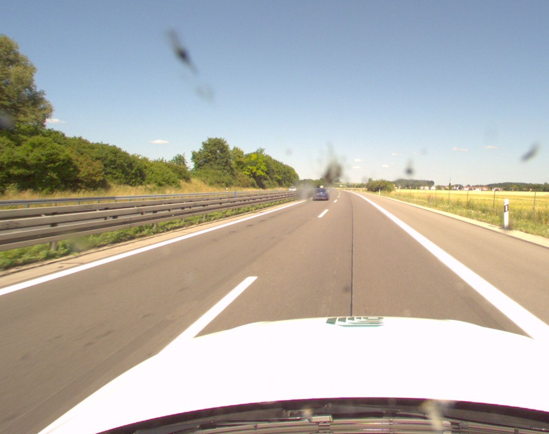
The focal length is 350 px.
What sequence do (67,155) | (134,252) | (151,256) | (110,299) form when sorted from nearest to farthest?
(110,299) → (151,256) → (134,252) → (67,155)

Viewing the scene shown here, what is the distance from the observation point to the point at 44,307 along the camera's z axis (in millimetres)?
5543

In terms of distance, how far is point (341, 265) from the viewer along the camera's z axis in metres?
6.78

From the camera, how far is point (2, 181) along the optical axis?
30568mm

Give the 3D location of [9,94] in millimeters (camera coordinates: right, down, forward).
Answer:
(-20469, -9866, 32553)

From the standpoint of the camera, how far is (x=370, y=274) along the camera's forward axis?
5.93m

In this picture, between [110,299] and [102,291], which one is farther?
[102,291]

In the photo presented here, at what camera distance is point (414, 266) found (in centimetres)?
627

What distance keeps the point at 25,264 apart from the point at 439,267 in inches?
320

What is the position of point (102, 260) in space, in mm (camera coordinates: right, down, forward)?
(-3567, 881, 8759)

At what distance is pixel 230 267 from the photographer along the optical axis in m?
7.26

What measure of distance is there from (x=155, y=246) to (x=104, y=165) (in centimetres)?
3700

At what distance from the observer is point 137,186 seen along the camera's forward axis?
48.0 metres

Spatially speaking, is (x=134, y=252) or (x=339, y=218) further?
(x=339, y=218)

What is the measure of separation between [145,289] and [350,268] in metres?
3.31

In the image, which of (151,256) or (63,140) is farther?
(63,140)

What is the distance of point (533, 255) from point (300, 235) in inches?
261

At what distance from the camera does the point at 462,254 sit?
7.01m

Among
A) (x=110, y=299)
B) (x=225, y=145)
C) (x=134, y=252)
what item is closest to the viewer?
(x=110, y=299)

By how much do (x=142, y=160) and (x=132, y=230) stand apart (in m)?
43.2

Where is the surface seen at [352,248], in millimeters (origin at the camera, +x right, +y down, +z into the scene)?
(1964, 769, 8497)

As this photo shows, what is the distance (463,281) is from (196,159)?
7713cm

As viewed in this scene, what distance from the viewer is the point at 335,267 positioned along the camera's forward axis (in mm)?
6632
